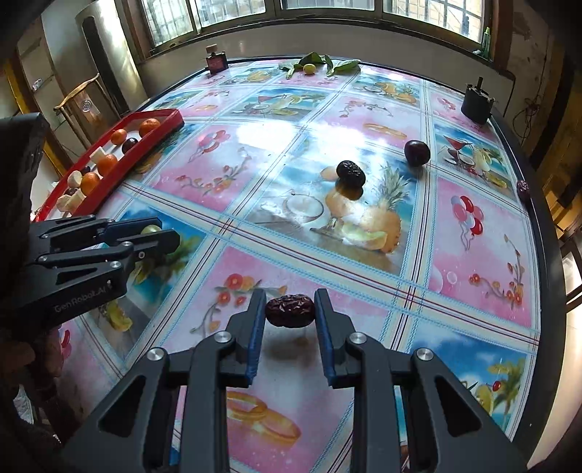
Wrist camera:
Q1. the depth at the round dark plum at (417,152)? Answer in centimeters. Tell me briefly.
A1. From the lens, the round dark plum at (417,152) is about 17.9 cm away.

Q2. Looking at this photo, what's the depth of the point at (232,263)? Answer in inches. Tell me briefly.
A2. From the lens, the point at (232,263) is about 6.2 in away.

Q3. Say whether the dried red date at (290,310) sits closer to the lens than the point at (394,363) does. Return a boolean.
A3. false

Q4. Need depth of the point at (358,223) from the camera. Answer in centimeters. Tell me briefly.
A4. The estimated depth of the point at (358,223) from the camera is 16.5 cm.

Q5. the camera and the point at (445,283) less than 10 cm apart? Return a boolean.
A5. false

